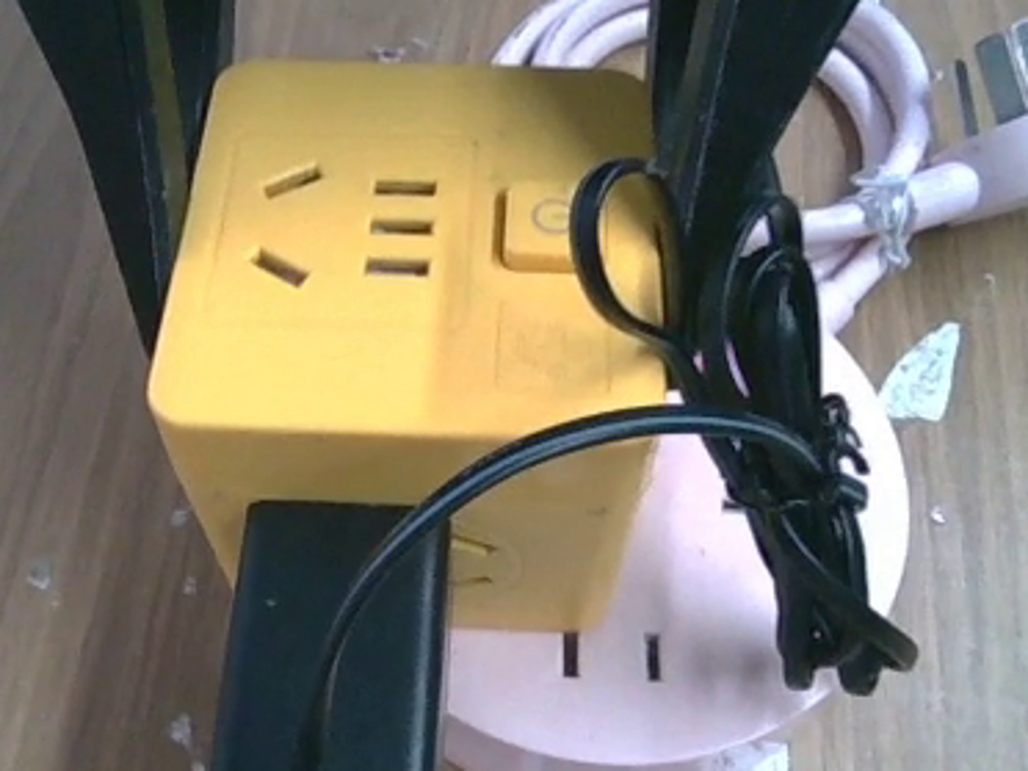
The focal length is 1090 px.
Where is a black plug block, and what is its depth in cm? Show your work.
Pixel: (305, 548)
Opposite edges: (221, 717), (441, 729)
Span in pixels = sqrt((441 - 221)**2 + (729 - 717)**2) = 220 px
True span ~ 2.4 cm
Depth = focal length * true span / span in pixels = 1090 * 2.4 / 220 = 11.9 cm
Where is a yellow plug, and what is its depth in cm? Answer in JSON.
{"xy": [377, 313], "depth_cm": 12.6}
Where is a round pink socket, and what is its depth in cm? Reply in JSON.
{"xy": [672, 683], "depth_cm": 16.6}
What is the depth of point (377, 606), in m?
0.125
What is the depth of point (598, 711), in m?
0.164
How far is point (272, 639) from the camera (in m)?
0.124
